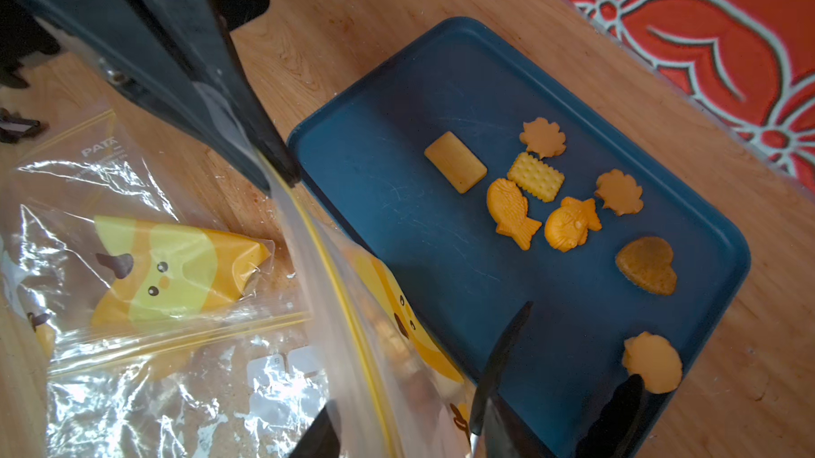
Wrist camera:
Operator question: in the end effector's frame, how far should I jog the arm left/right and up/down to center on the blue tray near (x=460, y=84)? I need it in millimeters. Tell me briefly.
Move 48 mm to the right and 85 mm up.
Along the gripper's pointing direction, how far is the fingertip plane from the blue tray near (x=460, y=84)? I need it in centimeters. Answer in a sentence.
Counting only the direction the gripper points, the blue tray near (x=460, y=84) is ahead of the jaw tips by 30.9 cm.
